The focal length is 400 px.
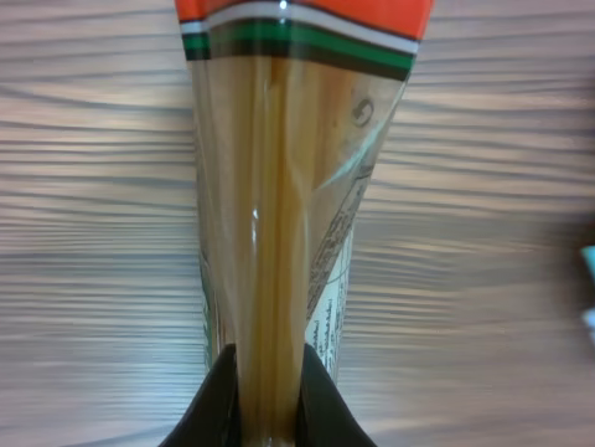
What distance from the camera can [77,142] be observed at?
16.5 cm

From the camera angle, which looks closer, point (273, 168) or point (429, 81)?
point (273, 168)

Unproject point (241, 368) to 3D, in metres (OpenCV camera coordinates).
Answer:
(-0.011, 0.027, 0.074)

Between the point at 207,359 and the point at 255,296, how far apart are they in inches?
5.11

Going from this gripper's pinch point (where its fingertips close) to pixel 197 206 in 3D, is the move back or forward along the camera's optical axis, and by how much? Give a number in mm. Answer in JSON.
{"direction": "forward", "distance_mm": 81}

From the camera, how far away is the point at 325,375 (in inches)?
3.04

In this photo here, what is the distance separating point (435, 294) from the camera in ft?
0.648

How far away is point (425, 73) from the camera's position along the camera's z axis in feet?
0.568

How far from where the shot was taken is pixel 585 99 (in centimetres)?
18.3

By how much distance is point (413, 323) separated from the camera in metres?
0.200

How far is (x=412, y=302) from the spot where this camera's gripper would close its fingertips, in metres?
0.120

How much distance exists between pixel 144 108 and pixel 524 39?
0.162 metres

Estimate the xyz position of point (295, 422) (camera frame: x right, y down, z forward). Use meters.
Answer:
(0.000, 0.037, 0.074)

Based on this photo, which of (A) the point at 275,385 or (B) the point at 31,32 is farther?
(B) the point at 31,32

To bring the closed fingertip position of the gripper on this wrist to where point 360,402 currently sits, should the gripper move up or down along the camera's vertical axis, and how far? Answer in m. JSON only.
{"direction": "down", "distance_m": 0.057}

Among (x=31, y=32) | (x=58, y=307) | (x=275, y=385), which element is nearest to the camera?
(x=275, y=385)

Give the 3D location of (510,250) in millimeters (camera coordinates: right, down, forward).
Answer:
(99, 12, 196)

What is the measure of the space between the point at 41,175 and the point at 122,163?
0.036 meters

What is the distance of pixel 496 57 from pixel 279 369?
16.5 centimetres

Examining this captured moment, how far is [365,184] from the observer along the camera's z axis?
17.9 centimetres

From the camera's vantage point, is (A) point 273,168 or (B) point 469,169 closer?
(A) point 273,168

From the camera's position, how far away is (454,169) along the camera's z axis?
0.604 feet

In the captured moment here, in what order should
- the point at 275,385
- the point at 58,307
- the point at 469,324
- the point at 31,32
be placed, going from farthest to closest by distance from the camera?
the point at 469,324 → the point at 58,307 → the point at 31,32 → the point at 275,385

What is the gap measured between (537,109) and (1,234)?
24.3cm

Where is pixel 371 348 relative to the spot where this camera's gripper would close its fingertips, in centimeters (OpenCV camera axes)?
(4.3, 2.7, 10.6)

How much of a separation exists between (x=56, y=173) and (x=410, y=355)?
0.187 m

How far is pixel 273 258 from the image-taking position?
0.076m
